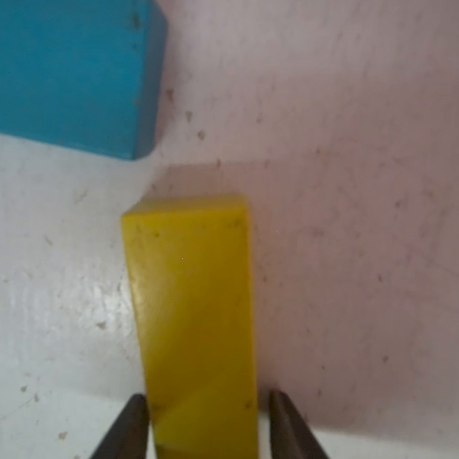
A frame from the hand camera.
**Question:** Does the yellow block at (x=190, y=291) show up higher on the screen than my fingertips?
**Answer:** Yes.

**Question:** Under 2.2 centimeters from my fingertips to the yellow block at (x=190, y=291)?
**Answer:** No.

